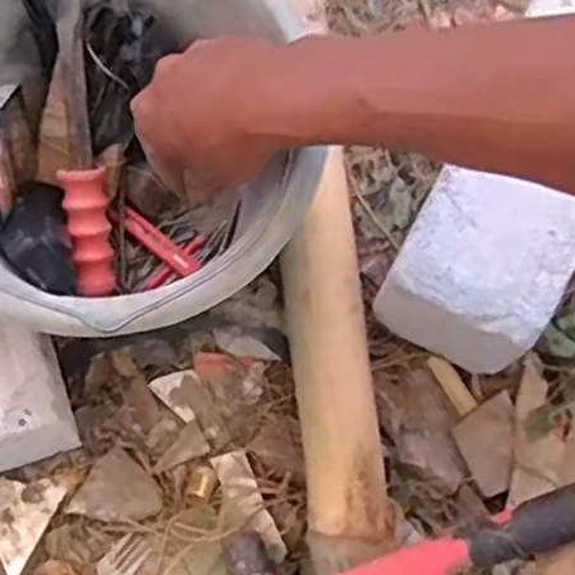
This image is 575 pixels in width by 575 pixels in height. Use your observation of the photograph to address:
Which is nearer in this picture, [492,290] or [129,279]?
[492,290]

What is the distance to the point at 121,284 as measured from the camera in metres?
0.599

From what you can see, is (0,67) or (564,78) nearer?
(564,78)

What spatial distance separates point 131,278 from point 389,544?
0.845 feet

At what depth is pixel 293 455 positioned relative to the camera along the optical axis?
58.3 cm

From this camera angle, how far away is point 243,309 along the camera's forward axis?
601 millimetres

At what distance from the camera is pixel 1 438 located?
1.566 feet

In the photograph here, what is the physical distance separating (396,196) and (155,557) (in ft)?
1.051

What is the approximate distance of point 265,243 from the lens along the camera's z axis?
1.536 ft

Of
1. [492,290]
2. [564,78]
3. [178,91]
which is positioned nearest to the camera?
[564,78]

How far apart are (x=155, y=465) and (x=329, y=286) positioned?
17.6cm

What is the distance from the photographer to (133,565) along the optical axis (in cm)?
55.3

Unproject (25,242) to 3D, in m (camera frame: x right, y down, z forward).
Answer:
(-0.163, -0.028, 0.502)

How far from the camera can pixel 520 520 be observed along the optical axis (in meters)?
0.447

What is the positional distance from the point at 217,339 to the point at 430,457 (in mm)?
172

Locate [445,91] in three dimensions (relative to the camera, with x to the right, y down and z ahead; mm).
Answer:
(65, -82, 359)

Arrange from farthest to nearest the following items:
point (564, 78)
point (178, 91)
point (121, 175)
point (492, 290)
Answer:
1. point (121, 175)
2. point (492, 290)
3. point (178, 91)
4. point (564, 78)

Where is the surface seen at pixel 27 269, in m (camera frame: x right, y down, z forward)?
(-0.163, -0.012, 0.502)

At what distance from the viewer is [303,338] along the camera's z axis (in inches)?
22.26

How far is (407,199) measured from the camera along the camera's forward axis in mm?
642

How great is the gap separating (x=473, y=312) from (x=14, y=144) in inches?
12.35

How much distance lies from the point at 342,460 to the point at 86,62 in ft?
1.018

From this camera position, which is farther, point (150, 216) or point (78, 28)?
point (150, 216)
